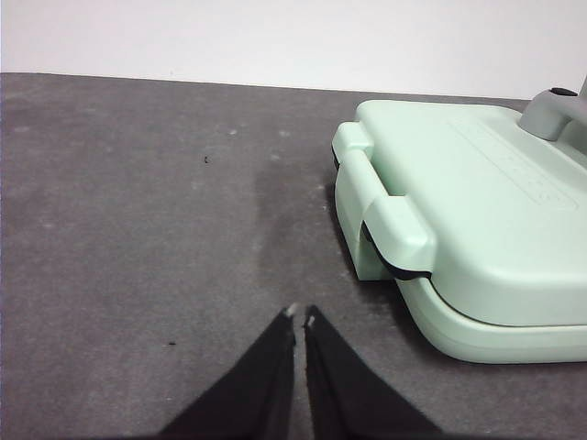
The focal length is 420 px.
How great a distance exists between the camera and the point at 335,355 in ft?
0.295

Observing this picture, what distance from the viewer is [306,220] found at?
1.225ft

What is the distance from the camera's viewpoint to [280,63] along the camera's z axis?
26.68 inches

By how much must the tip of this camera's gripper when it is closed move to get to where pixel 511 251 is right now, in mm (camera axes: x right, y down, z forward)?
(106, -14, 89)

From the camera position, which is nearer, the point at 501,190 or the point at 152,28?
the point at 501,190

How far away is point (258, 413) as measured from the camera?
7.2 cm

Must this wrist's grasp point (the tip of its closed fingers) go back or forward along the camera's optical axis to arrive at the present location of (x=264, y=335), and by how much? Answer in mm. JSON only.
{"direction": "back", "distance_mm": 22}

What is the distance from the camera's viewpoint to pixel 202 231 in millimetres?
346

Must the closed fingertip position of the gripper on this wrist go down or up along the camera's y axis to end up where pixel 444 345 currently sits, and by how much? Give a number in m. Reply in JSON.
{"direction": "down", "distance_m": 0.040}

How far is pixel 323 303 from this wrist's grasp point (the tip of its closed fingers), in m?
0.169

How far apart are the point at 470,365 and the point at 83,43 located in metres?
0.666

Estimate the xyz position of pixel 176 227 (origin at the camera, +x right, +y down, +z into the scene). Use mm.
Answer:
(-103, 6, 348)

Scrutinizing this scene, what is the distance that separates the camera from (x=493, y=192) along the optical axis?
25.9 centimetres

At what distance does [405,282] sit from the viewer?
253 mm

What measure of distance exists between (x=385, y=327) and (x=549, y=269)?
4.24 inches

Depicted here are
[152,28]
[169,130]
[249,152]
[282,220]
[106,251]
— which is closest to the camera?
[106,251]

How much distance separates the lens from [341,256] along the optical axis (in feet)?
1.097

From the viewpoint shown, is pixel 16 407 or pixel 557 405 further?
pixel 557 405

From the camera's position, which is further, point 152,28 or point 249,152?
point 152,28

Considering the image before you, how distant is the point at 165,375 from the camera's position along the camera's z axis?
0.234 metres

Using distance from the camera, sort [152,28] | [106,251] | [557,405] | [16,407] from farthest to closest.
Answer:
[152,28] > [106,251] > [557,405] > [16,407]

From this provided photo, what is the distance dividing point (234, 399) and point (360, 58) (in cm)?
69.2

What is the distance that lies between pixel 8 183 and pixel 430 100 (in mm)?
609

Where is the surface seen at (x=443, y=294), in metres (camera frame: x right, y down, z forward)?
(0.075, 0.039, 0.220)

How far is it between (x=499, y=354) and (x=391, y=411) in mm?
187

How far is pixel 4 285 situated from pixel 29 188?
131 mm

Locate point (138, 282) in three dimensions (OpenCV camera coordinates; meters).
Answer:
(-0.113, 0.043, 0.290)
